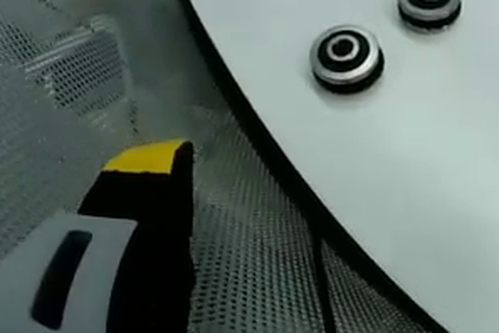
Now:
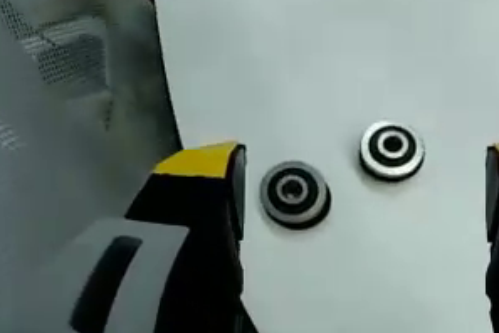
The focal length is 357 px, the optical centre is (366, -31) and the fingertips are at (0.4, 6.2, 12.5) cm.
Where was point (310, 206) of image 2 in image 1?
[362, 62]
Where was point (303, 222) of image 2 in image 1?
[355, 83]
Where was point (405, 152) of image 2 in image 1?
out of view
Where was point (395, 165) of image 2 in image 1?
[435, 7]
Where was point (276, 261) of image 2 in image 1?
[331, 139]
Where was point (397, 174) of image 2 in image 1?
[438, 17]
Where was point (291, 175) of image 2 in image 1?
[341, 36]
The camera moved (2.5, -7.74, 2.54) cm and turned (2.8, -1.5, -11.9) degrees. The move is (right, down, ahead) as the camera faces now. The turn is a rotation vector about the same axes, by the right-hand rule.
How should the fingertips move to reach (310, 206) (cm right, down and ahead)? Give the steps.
In image 1: (362, 62)
Lens distortion: too large to triangulate
Estimated depth: about 17.7 cm
Right of the camera: about -3.3 cm
Down from the camera: about 14.1 cm
From the fingertips = (right, down, depth) - fingertips = (-3.3, 14.1, 17.7) - (0.4, 6.2, 12.5) = (-3.7, 7.9, 5.2) cm
Is that point where the fingertips would close? no
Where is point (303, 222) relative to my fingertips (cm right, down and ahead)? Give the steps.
In image 1: (355, 83)
Lens distortion: too large to triangulate
Estimated depth: about 17.0 cm
Right of the camera: about -3.7 cm
Down from the camera: about 15.0 cm
From the fingertips = (right, down, depth) - fingertips = (-3.7, 15.0, 17.0) - (0.4, 6.2, 12.5) = (-4.1, 8.8, 4.5) cm
Is that point where the fingertips would close? no
